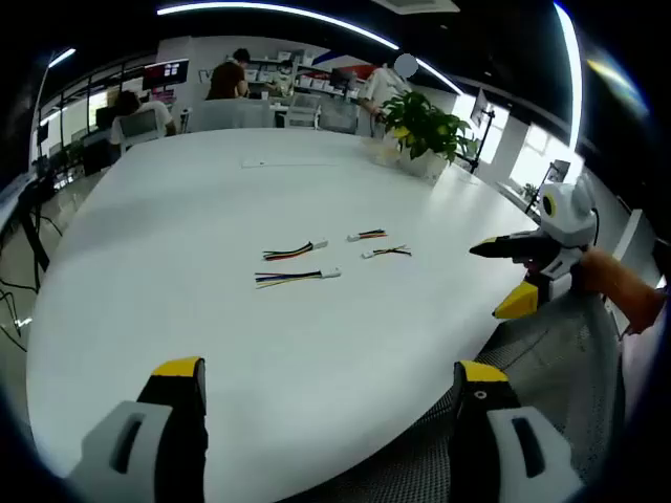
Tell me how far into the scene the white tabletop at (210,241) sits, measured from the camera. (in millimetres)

269

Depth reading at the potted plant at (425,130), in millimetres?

630

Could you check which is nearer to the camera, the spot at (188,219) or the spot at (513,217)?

spot at (188,219)

